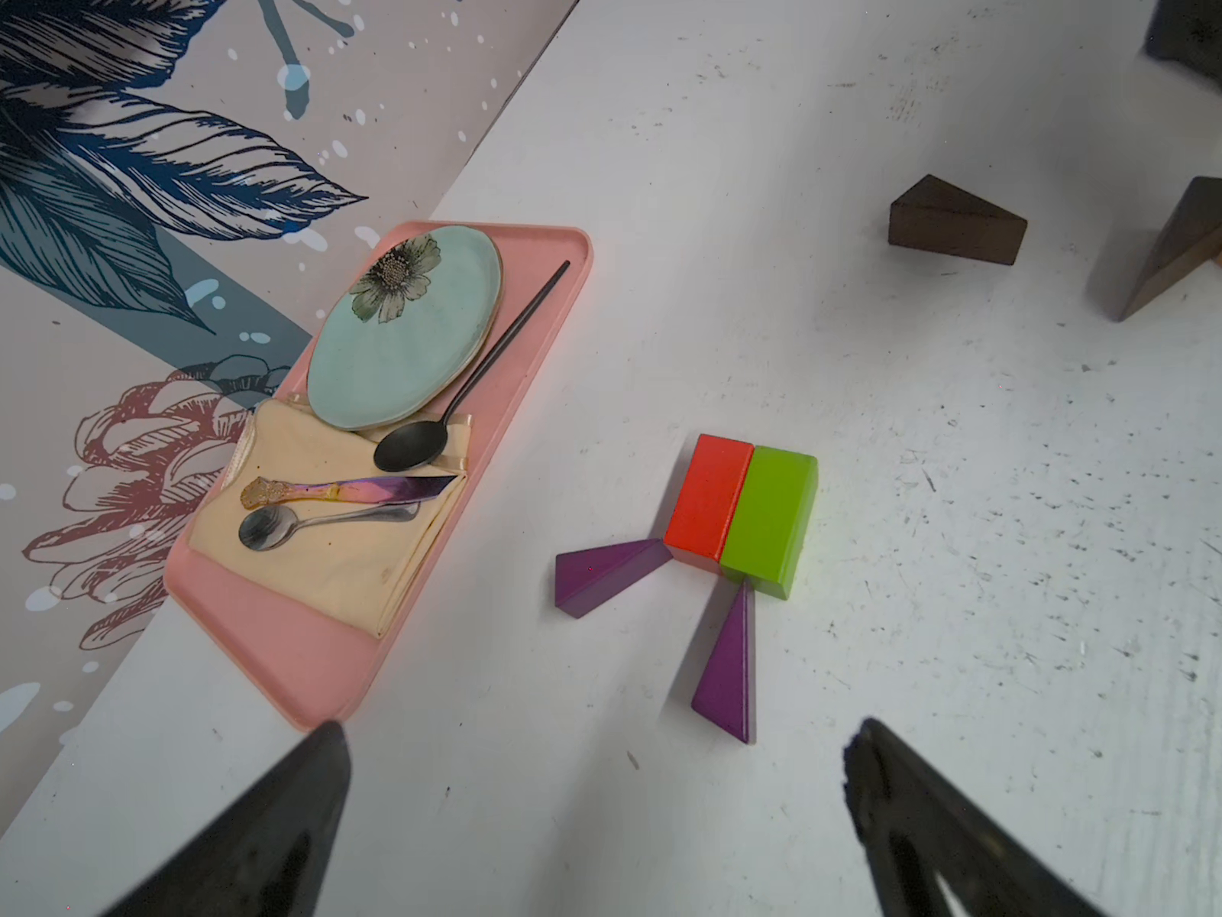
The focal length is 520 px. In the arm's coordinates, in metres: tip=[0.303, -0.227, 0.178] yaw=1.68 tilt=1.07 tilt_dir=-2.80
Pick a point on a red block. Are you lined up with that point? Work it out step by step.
Red block: at (698, 529)
Going straight down, the gripper lands at: (748, 767)
Gap right in the picture ≈ -0.004 m
Gap up in the picture ≈ 0.093 m
Picture right, in the arm's axes = (cos(yaw), sin(yaw)) = (cos(1.68), sin(1.68)) = (-0.109, 0.994)
Picture up, in the arm's axes = (-sin(yaw), cos(yaw)) = (-0.994, -0.109)
Move = gap right * picture right + gap up * picture up = -0.004 * (-0.109, 0.994) + 0.093 * (-0.994, -0.109) = (-0.092, -0.014) m
Target = tip + move = (0.303, -0.227) + (-0.092, -0.014) = (0.211, -0.241) m
Distance to move = sqrt((-0.092)^2 + (-0.014)^2) = 0.093 m
Lined up (within 0.02 m)? 0.093 >= 0.02, so no
